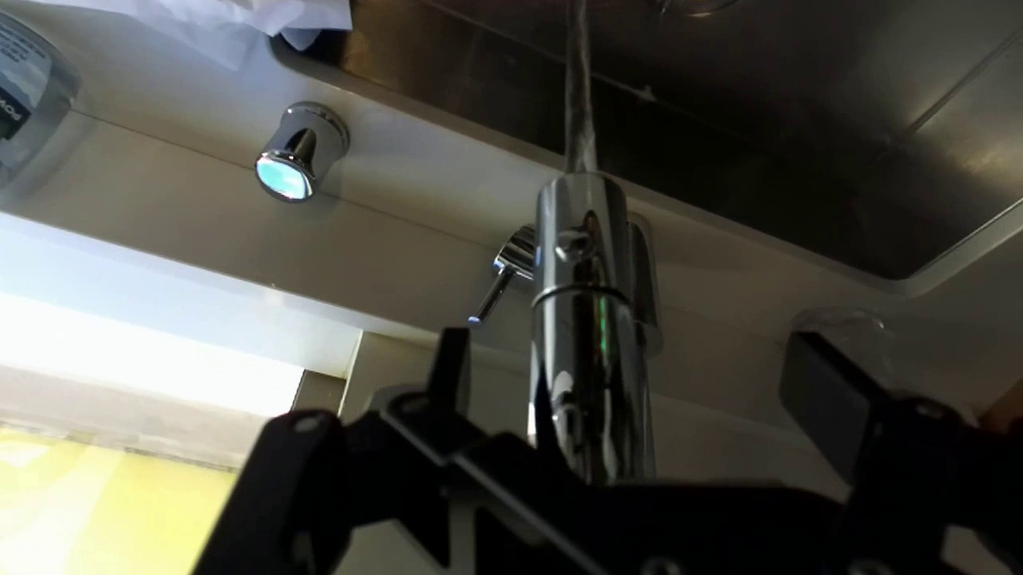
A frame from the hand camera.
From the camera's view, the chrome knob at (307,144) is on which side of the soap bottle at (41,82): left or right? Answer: right
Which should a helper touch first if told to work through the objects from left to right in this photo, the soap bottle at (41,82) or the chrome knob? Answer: the soap bottle
